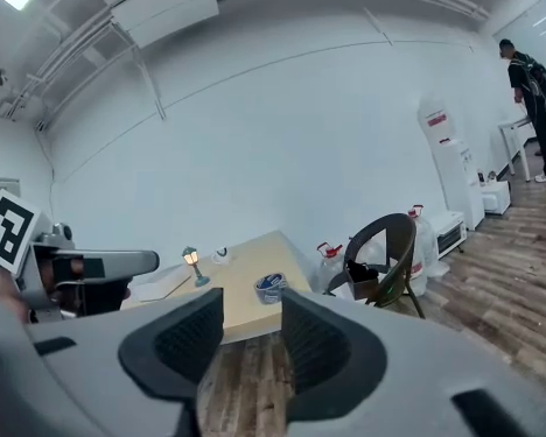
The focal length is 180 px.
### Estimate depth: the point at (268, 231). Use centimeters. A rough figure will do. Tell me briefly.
Looking through the camera, the point at (268, 231) is about 140 centimeters away.

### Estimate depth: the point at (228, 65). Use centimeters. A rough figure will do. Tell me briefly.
The z-distance from the camera to the point at (228, 65) is 125 centimeters.

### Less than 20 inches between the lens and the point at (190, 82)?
No

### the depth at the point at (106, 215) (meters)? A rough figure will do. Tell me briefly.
The distance from the camera to the point at (106, 215) is 1.31 meters.

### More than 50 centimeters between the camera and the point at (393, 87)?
Yes

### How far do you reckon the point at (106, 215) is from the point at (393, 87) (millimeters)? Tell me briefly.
The 3D distance between the point at (106, 215) and the point at (393, 87) comes to 3176 millimeters.

